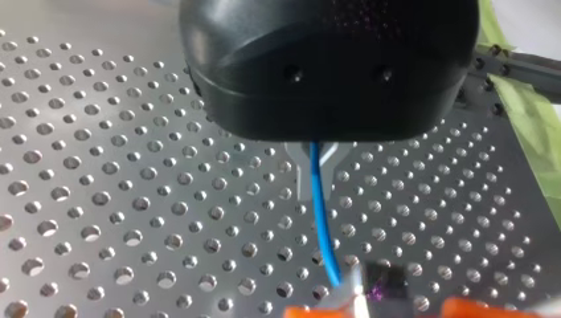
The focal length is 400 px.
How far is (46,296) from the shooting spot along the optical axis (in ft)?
0.595

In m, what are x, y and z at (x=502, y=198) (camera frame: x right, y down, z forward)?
(0.157, 0.019, 0.293)

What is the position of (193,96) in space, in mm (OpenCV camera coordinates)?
(-62, -51, 271)

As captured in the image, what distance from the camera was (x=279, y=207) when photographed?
0.239 m

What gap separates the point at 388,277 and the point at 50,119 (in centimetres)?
21.4

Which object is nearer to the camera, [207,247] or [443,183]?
[207,247]

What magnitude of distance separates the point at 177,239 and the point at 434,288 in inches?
5.92

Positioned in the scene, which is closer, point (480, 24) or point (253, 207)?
point (253, 207)

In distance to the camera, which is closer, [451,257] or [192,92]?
[451,257]

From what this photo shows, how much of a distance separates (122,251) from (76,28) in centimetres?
17.0

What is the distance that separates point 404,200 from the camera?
26.7 centimetres

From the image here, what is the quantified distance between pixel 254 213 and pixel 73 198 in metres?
0.096

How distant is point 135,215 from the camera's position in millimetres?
214

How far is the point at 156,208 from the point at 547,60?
0.434m

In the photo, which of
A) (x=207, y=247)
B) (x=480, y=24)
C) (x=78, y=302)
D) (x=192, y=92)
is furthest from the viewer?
(x=480, y=24)

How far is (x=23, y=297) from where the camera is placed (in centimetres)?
17.9

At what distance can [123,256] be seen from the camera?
20.0 centimetres

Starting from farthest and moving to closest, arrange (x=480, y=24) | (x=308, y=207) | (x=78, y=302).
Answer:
(x=480, y=24)
(x=308, y=207)
(x=78, y=302)

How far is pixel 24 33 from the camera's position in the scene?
26.4cm

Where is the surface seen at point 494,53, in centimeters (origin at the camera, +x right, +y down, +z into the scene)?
(21.0, -11.8, 40.5)

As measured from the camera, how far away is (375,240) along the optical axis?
244mm

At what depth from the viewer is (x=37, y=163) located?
21.6 cm

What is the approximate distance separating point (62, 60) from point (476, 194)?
29.5 cm
